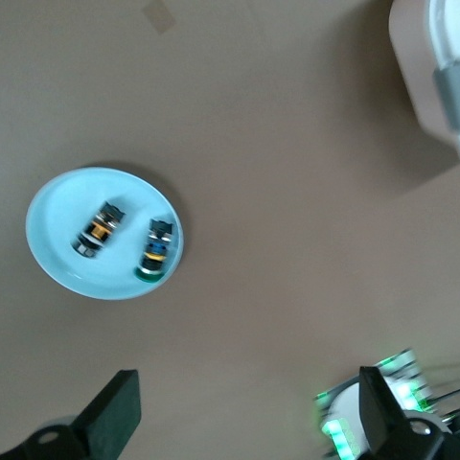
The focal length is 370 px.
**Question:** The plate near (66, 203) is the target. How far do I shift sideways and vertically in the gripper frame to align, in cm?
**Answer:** left 25.4 centimetres, then up 7.4 centimetres

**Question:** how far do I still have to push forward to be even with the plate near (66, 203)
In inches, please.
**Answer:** 12.2 inches

